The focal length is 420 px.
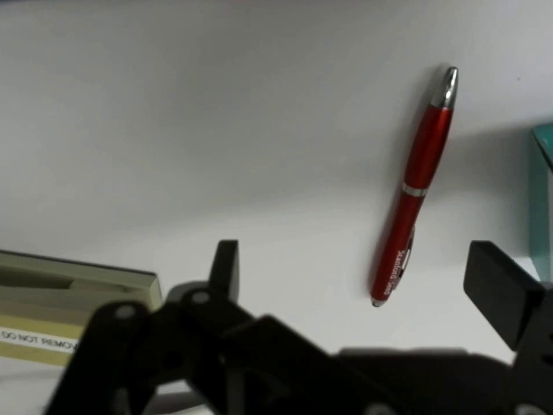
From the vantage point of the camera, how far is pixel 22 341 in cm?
24.7

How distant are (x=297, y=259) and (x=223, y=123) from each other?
0.09m

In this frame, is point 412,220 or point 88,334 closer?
point 88,334

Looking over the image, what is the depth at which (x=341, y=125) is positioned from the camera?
0.20 m

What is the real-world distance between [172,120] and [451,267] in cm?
16.8

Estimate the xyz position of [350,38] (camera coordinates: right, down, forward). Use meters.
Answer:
(0.031, -0.071, 0.178)

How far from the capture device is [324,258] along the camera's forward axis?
0.24 meters

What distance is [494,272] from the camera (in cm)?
13.9

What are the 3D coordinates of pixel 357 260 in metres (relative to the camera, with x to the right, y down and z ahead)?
(0.046, 0.030, 0.241)

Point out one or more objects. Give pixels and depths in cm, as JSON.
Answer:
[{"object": "counter", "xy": [175, 144], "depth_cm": 22.1}, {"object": "red pen", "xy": [414, 187], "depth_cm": 20.1}, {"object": "olive stapler", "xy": [15, 314], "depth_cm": 24.2}]

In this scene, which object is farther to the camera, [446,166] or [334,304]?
[334,304]

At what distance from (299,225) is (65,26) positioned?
151 mm

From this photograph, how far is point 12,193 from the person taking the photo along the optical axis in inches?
10.31

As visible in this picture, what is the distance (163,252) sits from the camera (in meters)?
0.27

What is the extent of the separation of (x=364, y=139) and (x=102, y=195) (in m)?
0.15

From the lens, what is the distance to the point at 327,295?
0.26 m

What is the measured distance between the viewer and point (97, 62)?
20.4 centimetres

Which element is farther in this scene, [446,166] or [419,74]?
[446,166]
